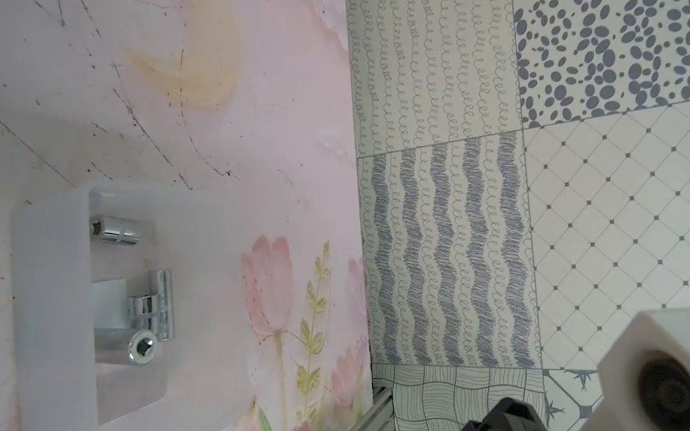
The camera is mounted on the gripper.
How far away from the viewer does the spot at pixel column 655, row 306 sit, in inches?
about 21.6 in
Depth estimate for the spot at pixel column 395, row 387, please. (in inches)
about 28.9 in
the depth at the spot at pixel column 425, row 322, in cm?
about 70.7 cm
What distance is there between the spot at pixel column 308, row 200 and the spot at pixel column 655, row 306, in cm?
about 51.1 cm
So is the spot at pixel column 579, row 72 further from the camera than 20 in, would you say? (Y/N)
Y
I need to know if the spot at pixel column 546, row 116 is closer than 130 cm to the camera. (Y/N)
Y
